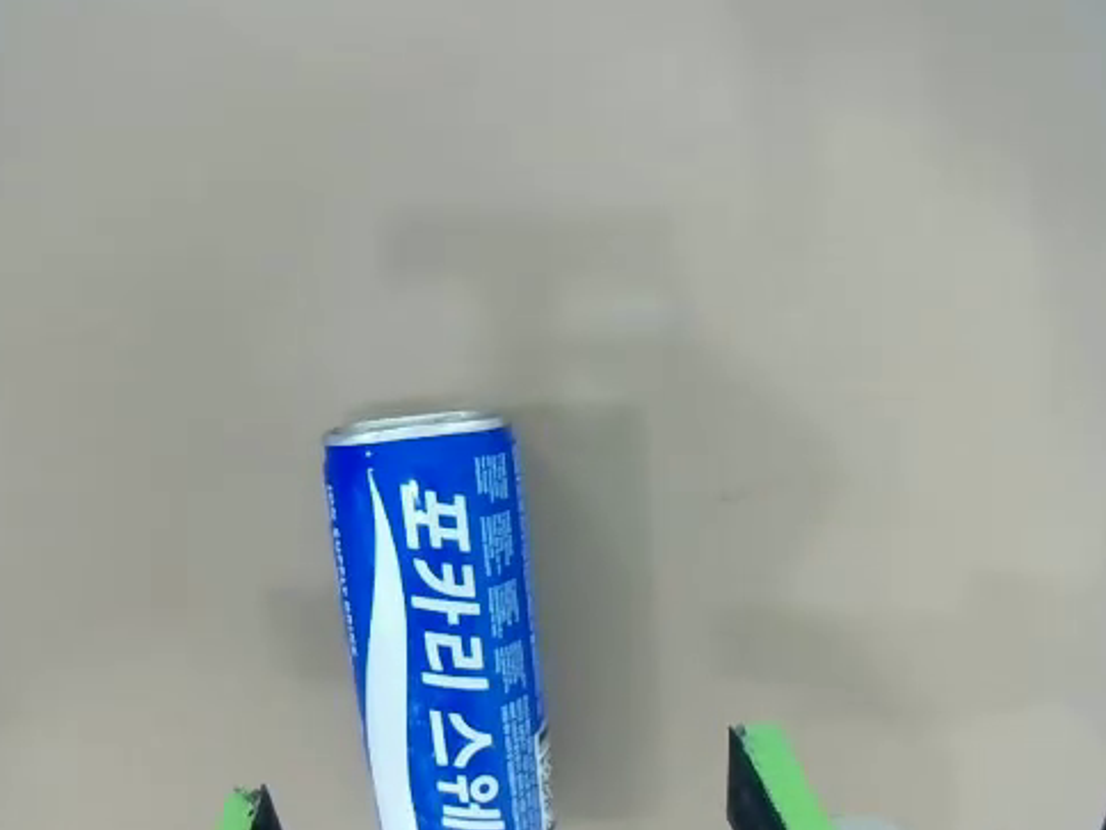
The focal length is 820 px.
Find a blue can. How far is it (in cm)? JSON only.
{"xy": [426, 508], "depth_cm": 19.4}
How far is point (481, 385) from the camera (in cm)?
24.2
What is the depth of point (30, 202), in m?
0.24
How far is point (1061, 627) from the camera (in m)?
0.24
